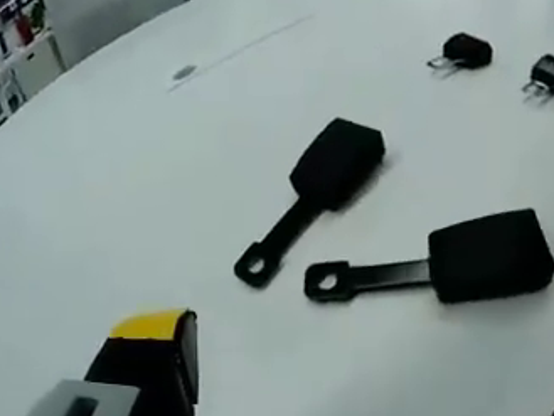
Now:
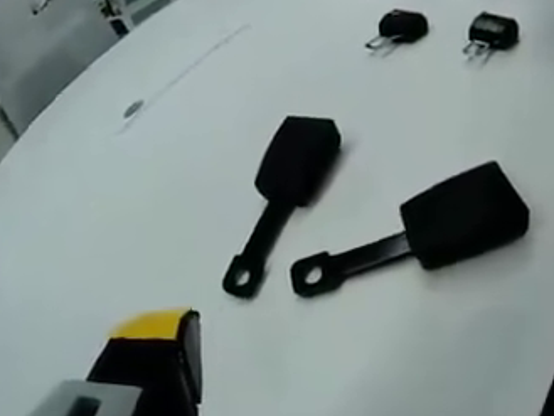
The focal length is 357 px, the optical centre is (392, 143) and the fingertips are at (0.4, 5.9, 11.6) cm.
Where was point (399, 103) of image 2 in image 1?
[450, 128]
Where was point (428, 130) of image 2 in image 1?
[473, 162]
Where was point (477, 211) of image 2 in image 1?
[504, 255]
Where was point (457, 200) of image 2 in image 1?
[487, 240]
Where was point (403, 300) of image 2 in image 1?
[414, 325]
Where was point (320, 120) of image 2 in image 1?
[368, 129]
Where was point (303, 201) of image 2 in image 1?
[335, 205]
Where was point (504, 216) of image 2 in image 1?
[530, 265]
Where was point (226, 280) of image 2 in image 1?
[239, 264]
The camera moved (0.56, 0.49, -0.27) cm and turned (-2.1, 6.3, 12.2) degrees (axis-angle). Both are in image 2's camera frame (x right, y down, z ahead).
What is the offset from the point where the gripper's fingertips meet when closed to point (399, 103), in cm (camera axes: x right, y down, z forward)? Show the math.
In image 1: (450, 128)
Lens distortion: small
With the camera's turn undone = (450, 128) rotated by (2.1, -6.3, -12.2) degrees = (405, 108)
Parallax in x = 405 − 399 = 6 px, too small to triangulate
Estimated depth ≈ 34.4 cm
Right of the camera = (x − centre x) × depth / focal length = (399 − 392) × 34.4 / 357 = 0.7 cm
Down from the camera = (y − centre y) × depth / focal length = (103 − 143) × 34.4 / 357 = -3.9 cm
Offset = (right, down, depth) − fingertips = (0.7, -3.9, 34.4) − (0.4, 5.9, 11.6) = (0.3, -9.8, 22.8) cm
Between the fingers? no
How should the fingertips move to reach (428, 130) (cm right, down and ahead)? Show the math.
In image 1: (473, 162)
Lens distortion: small
With the camera's turn undone = (473, 162) rotated by (2.1, -6.3, -12.2) degrees = (434, 136)
Parallax in x = 434 − 428 = 6 px, too small to triangulate
Estimated depth ≈ 31.2 cm
Right of the camera = (x − centre x) × depth / focal length = (428 − 392) × 31.2 / 357 = 3.1 cm
Down from the camera = (y − centre y) × depth / focal length = (130 − 143) × 31.2 / 357 = -1.1 cm
Offset = (right, down, depth) − fingertips = (3.1, -1.1, 31.2) − (0.4, 5.9, 11.6) = (2.7, -7.0, 19.6) cm
Between the fingers? no
